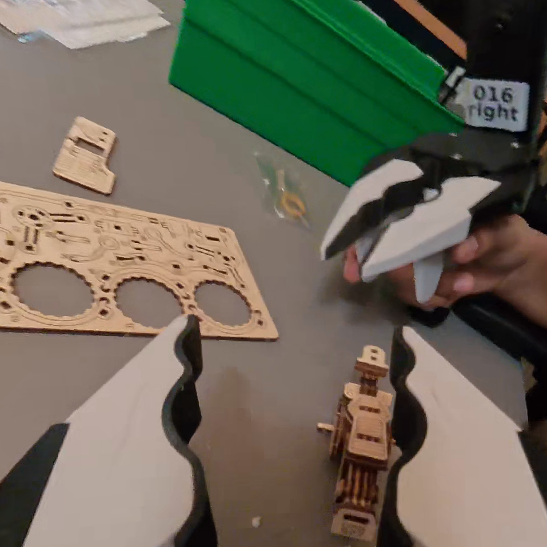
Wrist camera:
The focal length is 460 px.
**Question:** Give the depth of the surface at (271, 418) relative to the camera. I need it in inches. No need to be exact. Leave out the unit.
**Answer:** 8

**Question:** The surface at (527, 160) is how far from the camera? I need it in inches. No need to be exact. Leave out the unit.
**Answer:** 11

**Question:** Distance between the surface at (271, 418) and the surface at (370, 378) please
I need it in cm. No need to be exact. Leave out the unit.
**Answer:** 5

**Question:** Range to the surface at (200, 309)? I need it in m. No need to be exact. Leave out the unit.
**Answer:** 0.24

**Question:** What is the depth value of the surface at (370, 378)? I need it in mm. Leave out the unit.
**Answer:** 221

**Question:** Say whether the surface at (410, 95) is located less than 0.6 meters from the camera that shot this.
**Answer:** Yes

